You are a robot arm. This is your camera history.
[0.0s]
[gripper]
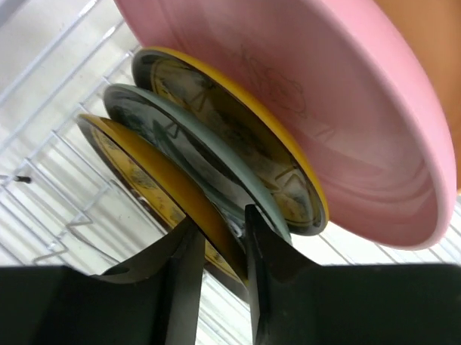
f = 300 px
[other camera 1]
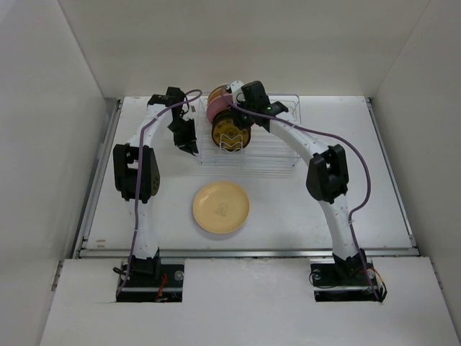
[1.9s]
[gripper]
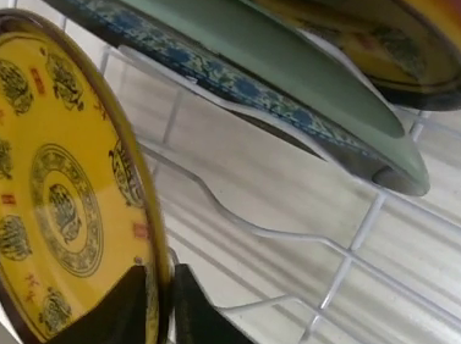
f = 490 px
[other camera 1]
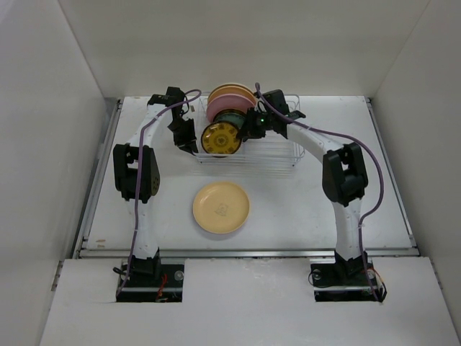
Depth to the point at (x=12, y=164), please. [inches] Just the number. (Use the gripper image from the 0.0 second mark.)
10.4
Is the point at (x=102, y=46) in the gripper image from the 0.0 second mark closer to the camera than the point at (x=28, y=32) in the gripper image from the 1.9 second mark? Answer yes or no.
no
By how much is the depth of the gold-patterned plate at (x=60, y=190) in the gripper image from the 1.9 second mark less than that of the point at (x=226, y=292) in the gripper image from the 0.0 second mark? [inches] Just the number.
3.7
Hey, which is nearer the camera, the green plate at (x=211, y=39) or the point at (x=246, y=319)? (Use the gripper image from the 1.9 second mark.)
green plate at (x=211, y=39)
